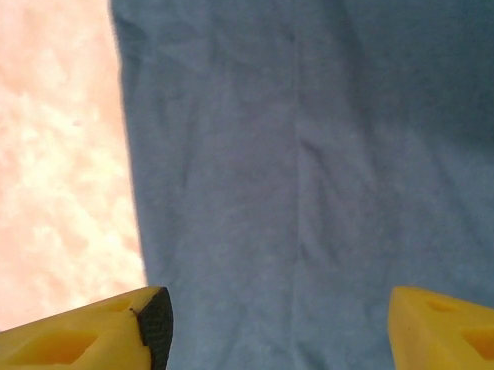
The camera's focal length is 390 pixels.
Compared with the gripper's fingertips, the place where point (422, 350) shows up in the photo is lower.
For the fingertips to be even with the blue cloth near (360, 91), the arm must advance 3.5 inches.
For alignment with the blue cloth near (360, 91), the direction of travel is right.
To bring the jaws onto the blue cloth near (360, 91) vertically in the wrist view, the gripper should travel 1.1 inches up.
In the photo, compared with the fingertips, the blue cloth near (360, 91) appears higher.
